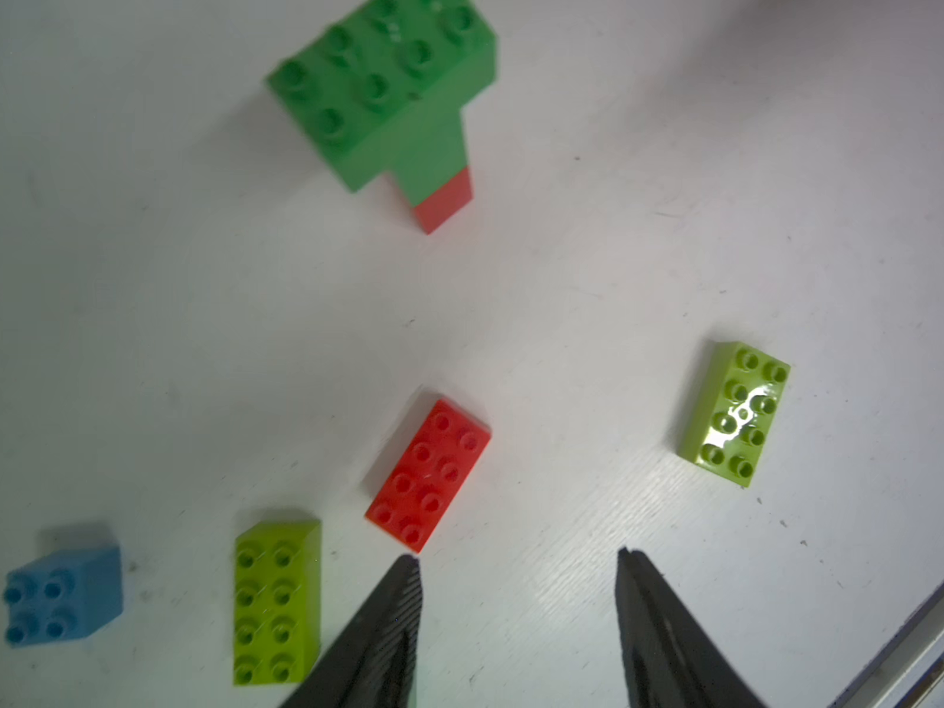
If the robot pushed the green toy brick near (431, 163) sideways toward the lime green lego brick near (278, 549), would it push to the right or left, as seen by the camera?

Left

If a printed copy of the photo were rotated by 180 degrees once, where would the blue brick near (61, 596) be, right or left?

Right

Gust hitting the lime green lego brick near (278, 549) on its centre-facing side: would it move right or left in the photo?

Left

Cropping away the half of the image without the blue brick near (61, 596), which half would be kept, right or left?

Left

